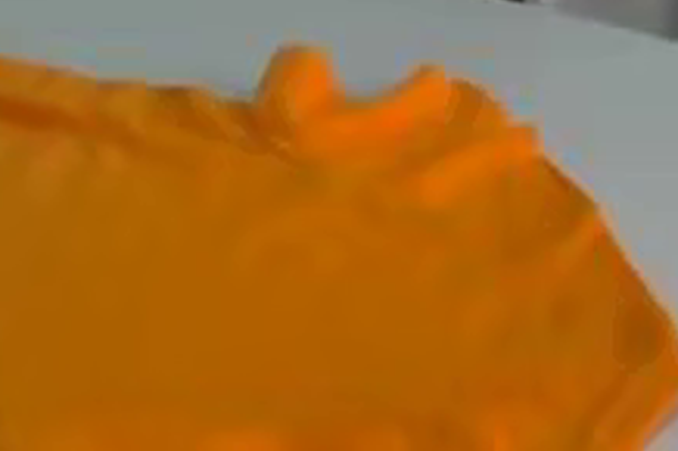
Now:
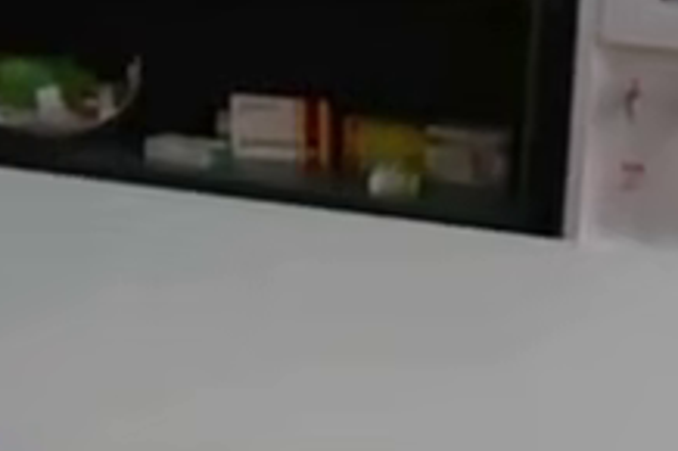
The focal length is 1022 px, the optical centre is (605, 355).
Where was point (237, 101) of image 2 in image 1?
out of view
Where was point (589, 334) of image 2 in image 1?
[530, 80]
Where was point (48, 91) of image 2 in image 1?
out of view
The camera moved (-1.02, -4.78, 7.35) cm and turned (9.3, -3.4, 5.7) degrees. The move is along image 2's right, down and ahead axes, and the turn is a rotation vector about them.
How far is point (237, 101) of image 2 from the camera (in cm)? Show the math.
Match in image 1: out of view, so can't triangulate
Estimated depth ≈ 187.0 cm
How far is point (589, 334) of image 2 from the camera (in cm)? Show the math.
Match in image 1: (530, 80)
Lens distortion: small
With the camera's turn undone = (530, 80) rotated by (-9.3, 3.4, -5.7) degrees = (574, 258)
Parallax in y = 258 − 334 = -76 px
Pixels from centre = 258 − 355 = -97 px
Depth = (focal length × move down − pixels from centre × move ahead) ÷ parallax = (1022 × (-4.78) − (-97) × 7.35) ÷ (-76) = (-4885.16 − (-712.95)) ÷ (-76) = -4172.21 ÷ (-76) = 54.9 cm
